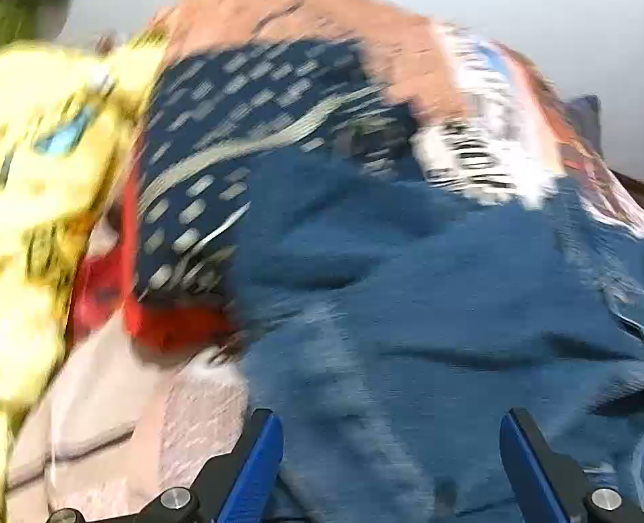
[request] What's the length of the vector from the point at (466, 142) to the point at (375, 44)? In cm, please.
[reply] 29.0 centimeters.
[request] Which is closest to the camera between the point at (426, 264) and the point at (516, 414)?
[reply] The point at (516, 414).
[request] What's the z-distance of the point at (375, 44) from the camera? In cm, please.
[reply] 59.5 centimeters.
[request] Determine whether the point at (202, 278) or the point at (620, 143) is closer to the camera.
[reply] The point at (202, 278).
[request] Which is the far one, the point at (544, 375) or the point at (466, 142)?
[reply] The point at (466, 142).
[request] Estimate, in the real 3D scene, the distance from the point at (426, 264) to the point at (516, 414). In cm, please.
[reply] 9.7 centimeters.
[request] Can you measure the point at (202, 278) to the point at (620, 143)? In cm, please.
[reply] 204.8 centimeters.
